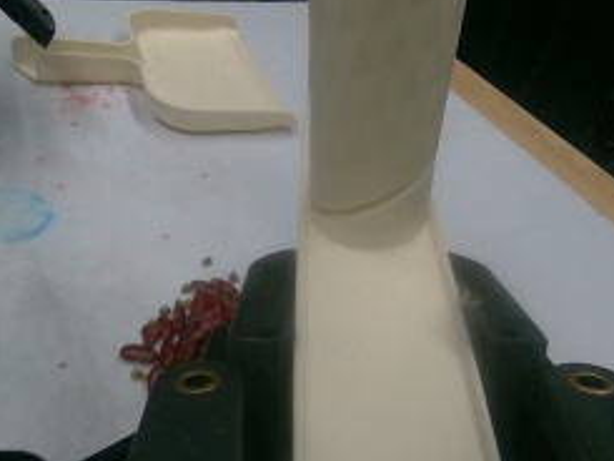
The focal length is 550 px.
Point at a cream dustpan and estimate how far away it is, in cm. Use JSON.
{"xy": [181, 58], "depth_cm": 44.9}
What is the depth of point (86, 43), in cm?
39.4
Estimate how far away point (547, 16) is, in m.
1.342
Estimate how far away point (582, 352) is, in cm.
30.3
